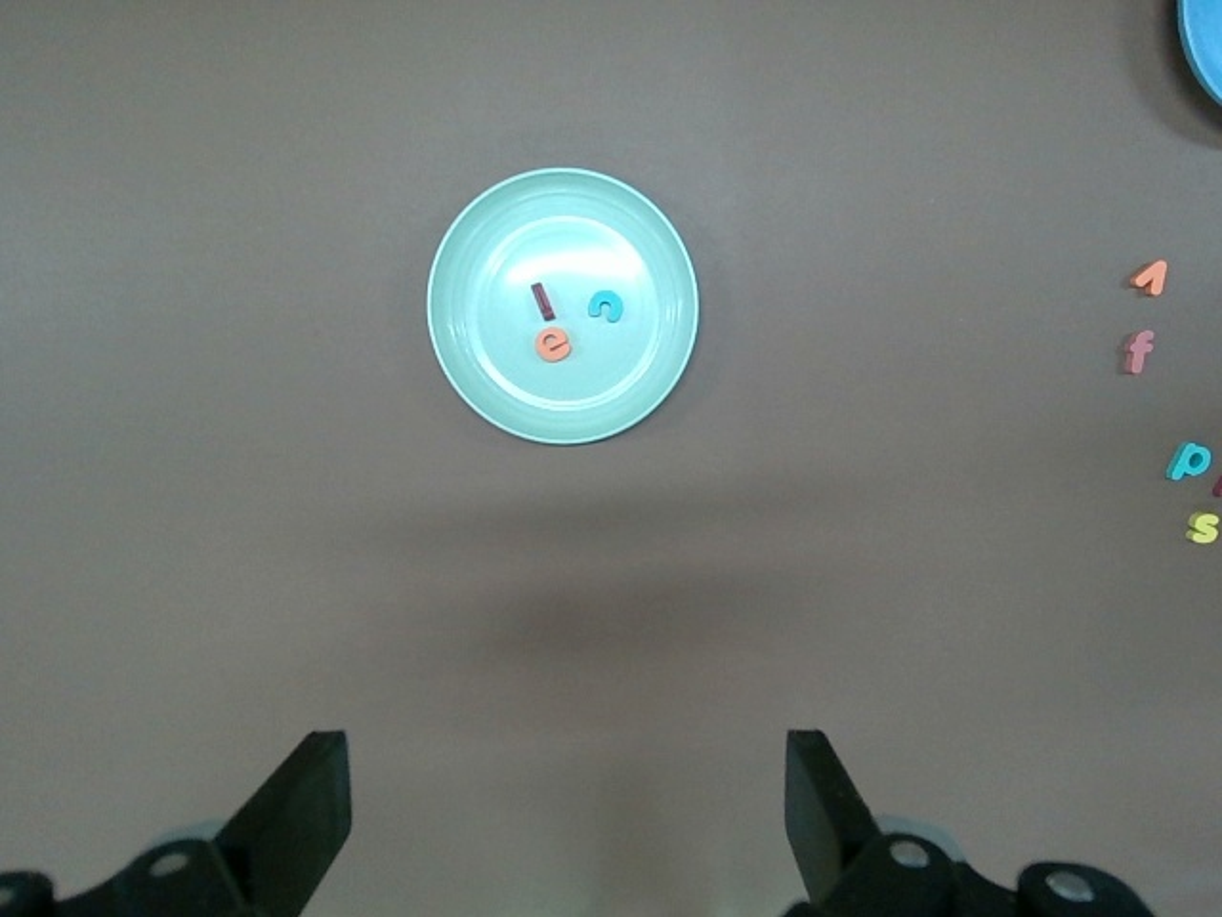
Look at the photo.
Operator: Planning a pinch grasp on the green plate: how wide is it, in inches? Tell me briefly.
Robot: About 7.8 inches, judging by the image.
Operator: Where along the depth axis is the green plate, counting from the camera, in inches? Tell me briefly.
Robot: It's roughly 21.5 inches from the lens.
